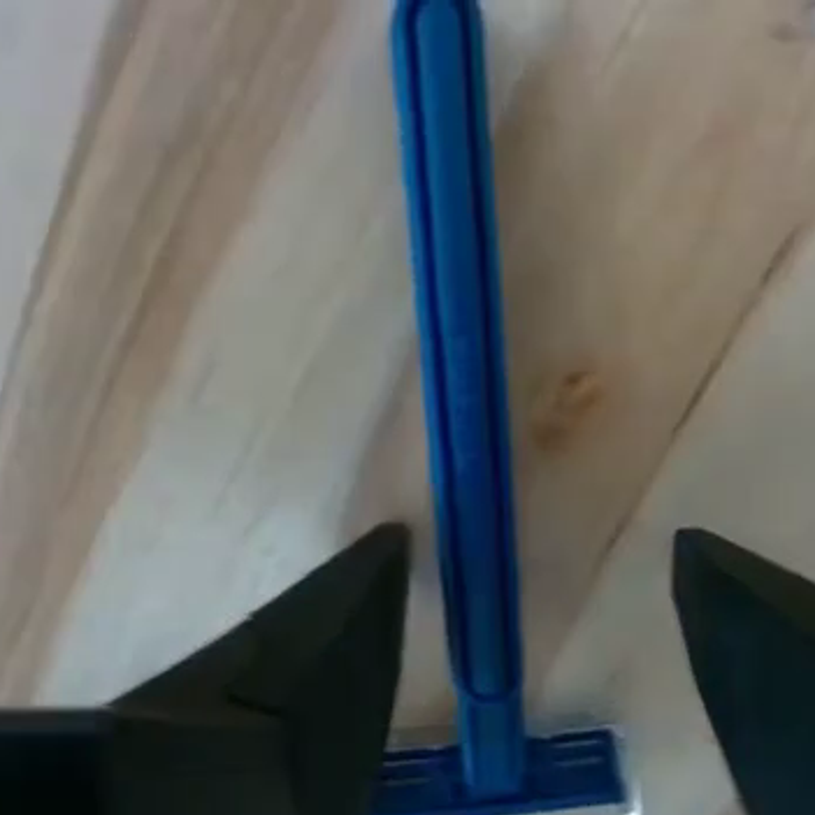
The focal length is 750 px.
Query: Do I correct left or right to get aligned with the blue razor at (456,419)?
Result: left
